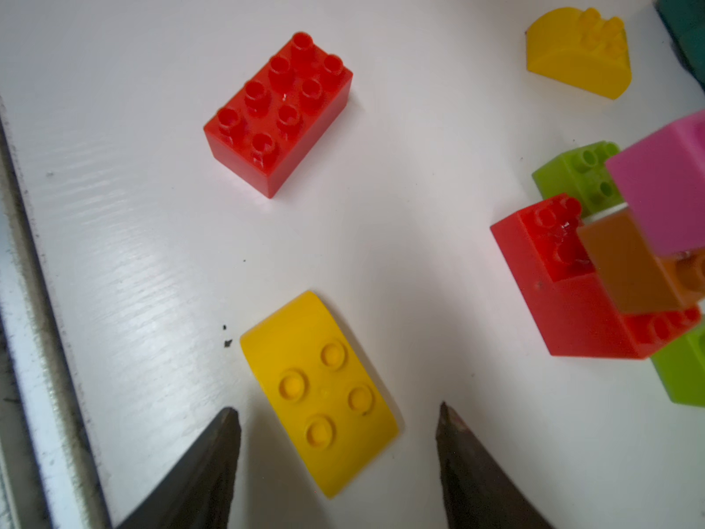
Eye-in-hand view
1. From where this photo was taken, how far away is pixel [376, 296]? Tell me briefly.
The camera is separated from pixel [376, 296] by 13.2 centimeters.
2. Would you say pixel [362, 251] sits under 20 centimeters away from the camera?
yes
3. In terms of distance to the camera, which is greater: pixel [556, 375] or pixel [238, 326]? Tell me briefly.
From the camera's viewpoint, the farther of pixel [556, 375] and pixel [238, 326] is pixel [556, 375].
